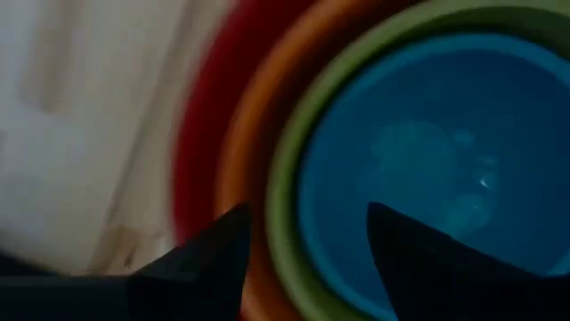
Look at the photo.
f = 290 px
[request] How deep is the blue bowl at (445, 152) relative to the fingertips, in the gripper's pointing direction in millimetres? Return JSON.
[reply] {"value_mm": 61}
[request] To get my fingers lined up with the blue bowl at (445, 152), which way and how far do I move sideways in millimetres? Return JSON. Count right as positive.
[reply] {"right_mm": 81}
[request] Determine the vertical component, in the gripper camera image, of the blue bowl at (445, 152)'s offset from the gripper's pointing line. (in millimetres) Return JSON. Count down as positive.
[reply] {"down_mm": -5}
